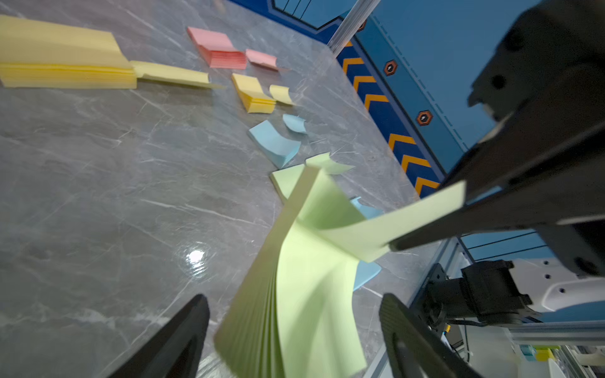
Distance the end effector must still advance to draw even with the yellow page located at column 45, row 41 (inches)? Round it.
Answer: 8 in.
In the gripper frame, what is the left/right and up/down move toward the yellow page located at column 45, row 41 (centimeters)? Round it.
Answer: 26 cm to the left / 11 cm up.
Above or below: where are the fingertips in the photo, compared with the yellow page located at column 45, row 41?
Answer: Below.
